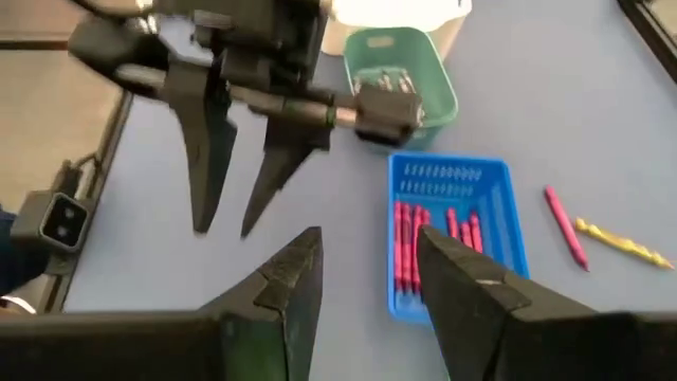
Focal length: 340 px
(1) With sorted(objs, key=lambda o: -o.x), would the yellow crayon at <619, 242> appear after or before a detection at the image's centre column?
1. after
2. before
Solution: 2
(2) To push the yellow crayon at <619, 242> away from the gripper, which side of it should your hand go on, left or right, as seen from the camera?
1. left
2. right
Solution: 1
